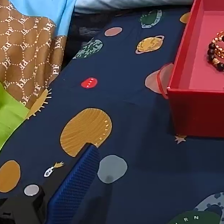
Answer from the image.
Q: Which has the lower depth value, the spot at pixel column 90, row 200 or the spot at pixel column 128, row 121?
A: The spot at pixel column 90, row 200, I think.
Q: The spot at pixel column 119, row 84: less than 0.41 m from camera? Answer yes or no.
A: yes
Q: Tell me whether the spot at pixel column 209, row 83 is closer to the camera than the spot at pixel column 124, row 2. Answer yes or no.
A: yes
